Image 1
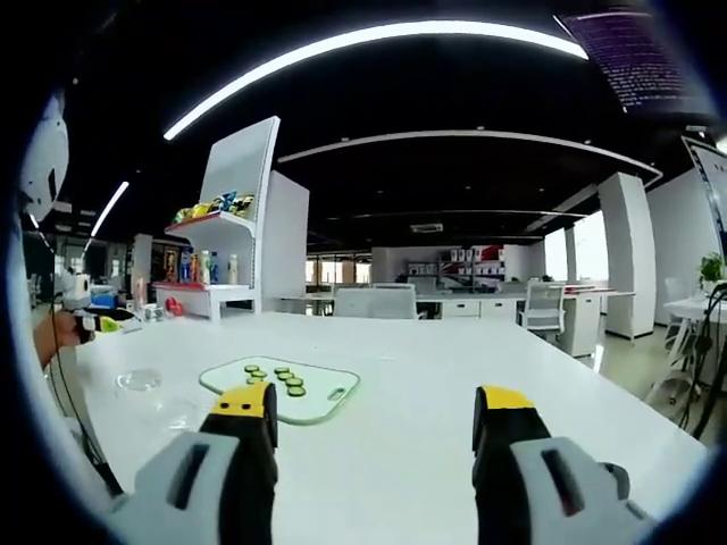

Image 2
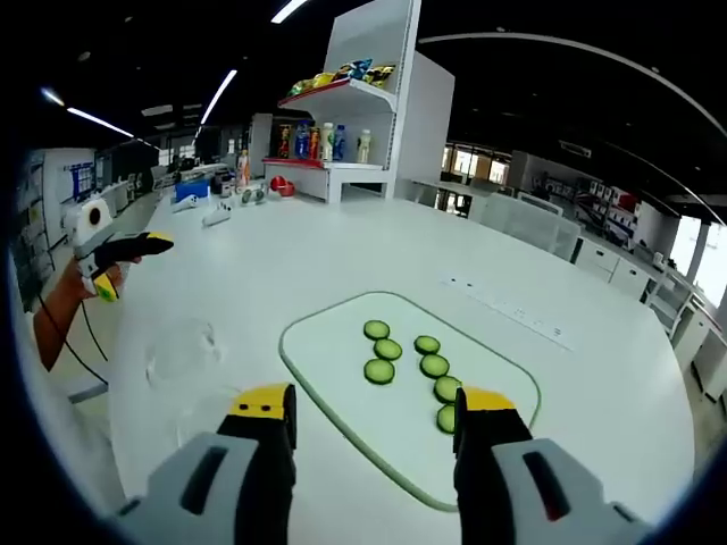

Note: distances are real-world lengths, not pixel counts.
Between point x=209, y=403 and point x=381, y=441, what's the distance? 16.9cm
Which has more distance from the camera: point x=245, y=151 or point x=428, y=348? point x=245, y=151
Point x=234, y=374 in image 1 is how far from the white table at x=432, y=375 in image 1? 39.7cm
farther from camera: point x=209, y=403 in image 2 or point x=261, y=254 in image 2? point x=261, y=254 in image 2
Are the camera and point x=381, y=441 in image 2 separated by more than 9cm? yes
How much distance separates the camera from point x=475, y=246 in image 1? 550.1cm
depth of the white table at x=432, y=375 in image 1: 44.3cm
